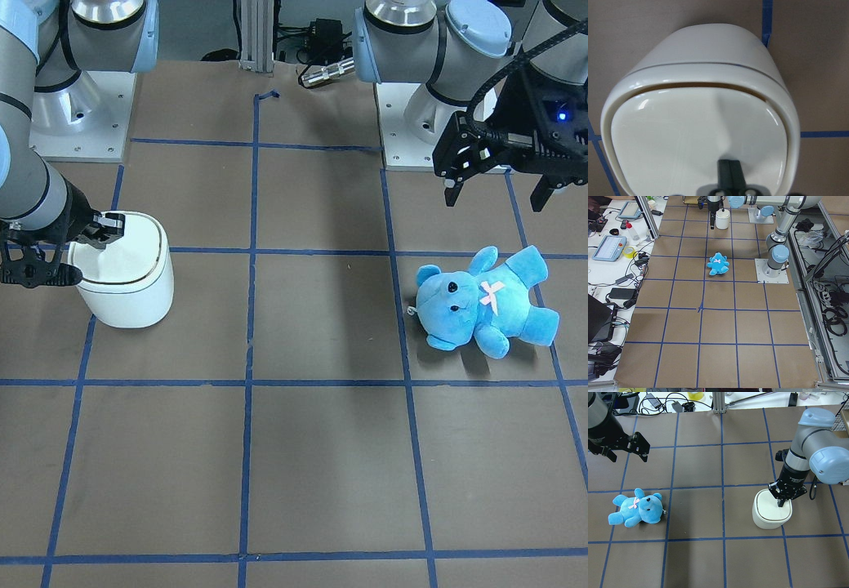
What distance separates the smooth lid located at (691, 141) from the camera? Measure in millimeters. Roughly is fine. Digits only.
143
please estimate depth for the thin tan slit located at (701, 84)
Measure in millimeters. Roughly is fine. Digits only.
125
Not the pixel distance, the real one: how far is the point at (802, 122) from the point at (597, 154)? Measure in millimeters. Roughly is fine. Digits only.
301
